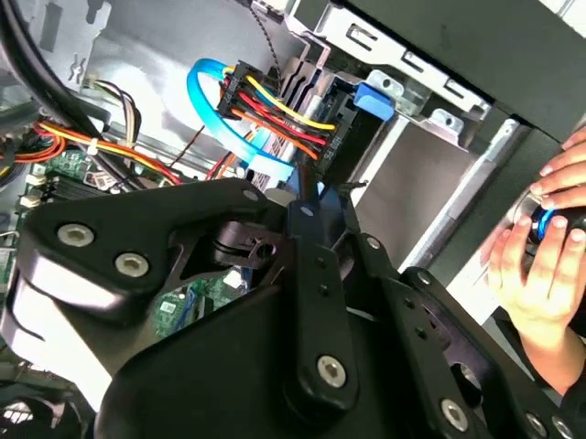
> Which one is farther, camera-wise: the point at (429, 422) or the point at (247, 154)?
point at (247, 154)
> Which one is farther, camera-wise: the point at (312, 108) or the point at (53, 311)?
point at (312, 108)
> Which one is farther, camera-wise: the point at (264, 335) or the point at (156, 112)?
point at (156, 112)
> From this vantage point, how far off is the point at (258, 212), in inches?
4.5
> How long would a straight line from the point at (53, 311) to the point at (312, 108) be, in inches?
5.1
